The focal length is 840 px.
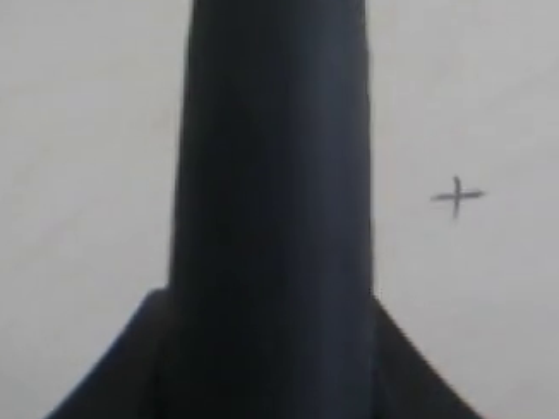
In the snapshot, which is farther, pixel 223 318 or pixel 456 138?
pixel 456 138

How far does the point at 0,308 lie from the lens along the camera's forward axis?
0.182 m

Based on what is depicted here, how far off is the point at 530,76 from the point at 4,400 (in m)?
0.130

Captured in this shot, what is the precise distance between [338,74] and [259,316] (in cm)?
2.6

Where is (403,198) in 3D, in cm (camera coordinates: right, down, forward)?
(2.6, -0.2, 18.0)

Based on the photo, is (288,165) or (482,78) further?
(482,78)

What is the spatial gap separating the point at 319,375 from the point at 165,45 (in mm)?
123

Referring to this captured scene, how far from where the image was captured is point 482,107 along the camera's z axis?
0.181 metres

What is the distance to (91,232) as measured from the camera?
183mm

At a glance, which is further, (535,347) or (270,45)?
(535,347)

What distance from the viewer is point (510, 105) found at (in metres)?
0.181

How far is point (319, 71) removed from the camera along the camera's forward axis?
0.084 metres

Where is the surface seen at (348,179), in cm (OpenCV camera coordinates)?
(0.7, -0.3, 8.5)

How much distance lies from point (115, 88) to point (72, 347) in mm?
56

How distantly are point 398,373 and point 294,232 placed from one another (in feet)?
0.065

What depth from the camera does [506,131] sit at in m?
0.180

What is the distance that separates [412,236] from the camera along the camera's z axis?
179mm

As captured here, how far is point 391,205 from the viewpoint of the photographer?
0.179 m

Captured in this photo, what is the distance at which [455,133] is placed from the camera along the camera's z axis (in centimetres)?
18.1

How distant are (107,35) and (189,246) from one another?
0.117 m

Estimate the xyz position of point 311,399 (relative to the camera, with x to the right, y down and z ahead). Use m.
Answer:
(0.003, 0.017, 0.079)
